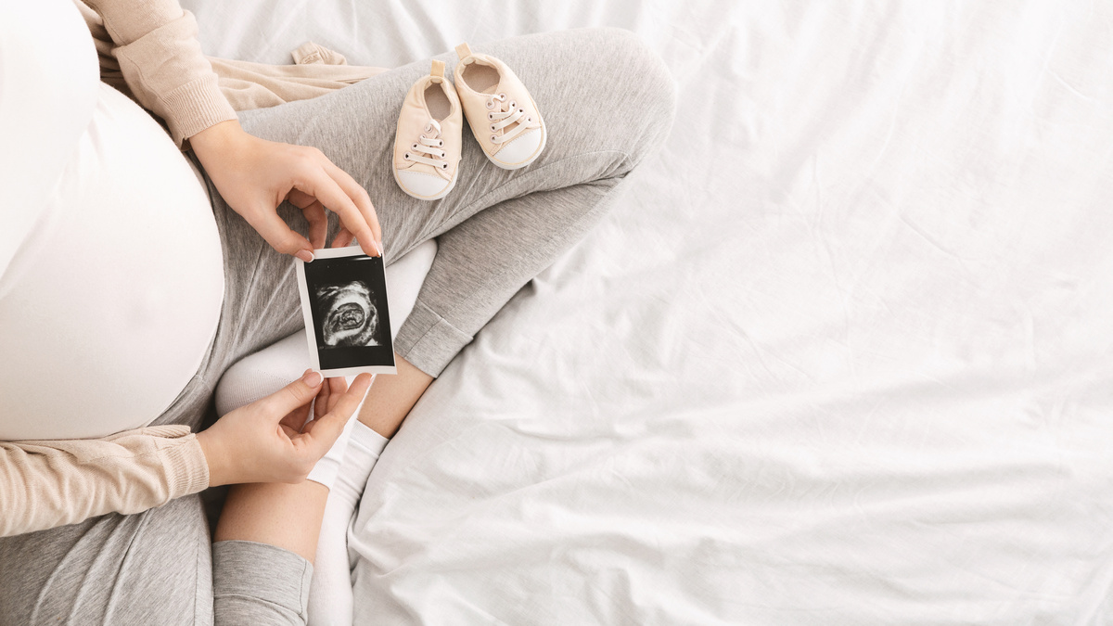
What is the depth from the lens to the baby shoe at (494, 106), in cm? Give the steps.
Edges: (464, 43), (525, 166)
Physical size across the view ~ 17.0 cm
Size in pixels = sqrt((525 - 464)**2 + (166 - 43)**2) = 137 px
Focal length ~ 700 px
Depth = focal length * physical size / size in pixels = 700 * 17.0 / 137 = 86.9 cm
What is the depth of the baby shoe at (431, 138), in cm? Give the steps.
Edges: (441, 60), (421, 200)
Physical size across the view ~ 16.9 cm
Size in pixels = sqrt((441 - 421)**2 + (200 - 60)**2) = 141 px
Depth = focal length * physical size / size in pixels = 700 * 16.9 / 141 = 83.9 cm
